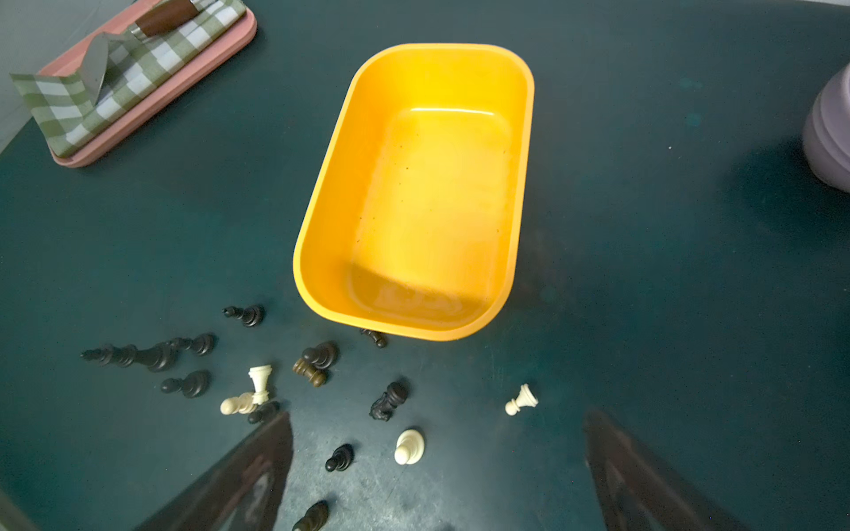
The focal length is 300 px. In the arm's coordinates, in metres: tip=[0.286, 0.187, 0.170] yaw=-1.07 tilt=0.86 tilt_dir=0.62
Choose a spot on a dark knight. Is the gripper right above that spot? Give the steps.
Dark knight: at (388, 400)
Where the gripper would land: (457, 408)
Gap right in the picture ≈ -0.054 m
Gap up in the picture ≈ 0.006 m
Picture right, in the arm's axes = (cos(yaw), sin(yaw)) = (cos(-1.07), sin(-1.07)) = (0.480, -0.877)
Picture up, in the arm's axes = (-sin(yaw), cos(yaw)) = (0.877, 0.480)
Move = gap right × picture right + gap up × picture up = -0.054 × (0.480, -0.877) + 0.006 × (0.877, 0.480) = (-0.021, 0.050) m
New position = tip + move = (0.286, 0.187) + (-0.021, 0.050) = (0.265, 0.237) m
Distance to move = √((-0.021)² + 0.050²) = 0.054 m
Lined up (within 0.02 m)? 0.054 ≥ 0.02, so no
